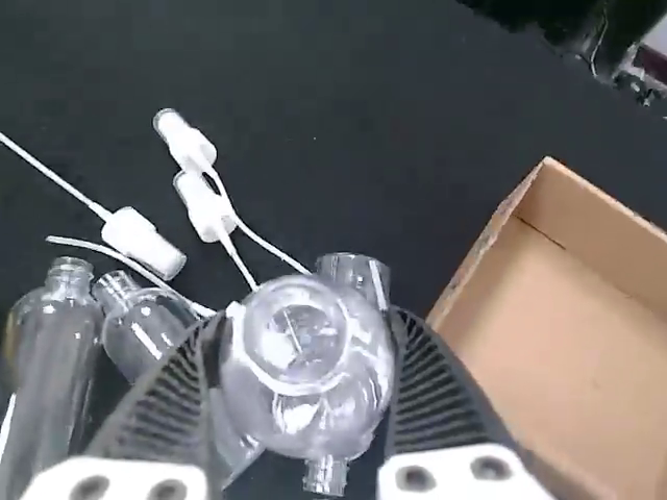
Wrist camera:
[request] What's the distance from my viewpoint to the point at [46, 286], in metres?
[reply] 0.209 m.
[request] Based on this photo, what's the distance between the point at [46, 286] and the point at [267, 91], in metres?
[reply] 0.178 m.
[request] Let me know the depth of the point at [666, 296]. Use metres.
[reply] 0.279 m.
[request] Is the point at [197, 254] at a shallower depth than the point at [433, 78]? Answer yes or no.
[reply] Yes.
[request] Report the depth value at the point at [292, 172]. Use metres.
[reply] 0.291 m.
[request] For the log: distance between the point at [573, 267] and the point at [197, 254], in metres?
[reply] 0.227 m.
[request] Tell me the distance from the camera to the point at [267, 91]. Use metres.
[reply] 0.311 m.
[request] what is distance of the point at [573, 267] to the camera
Use metres.
[reply] 0.294 m.
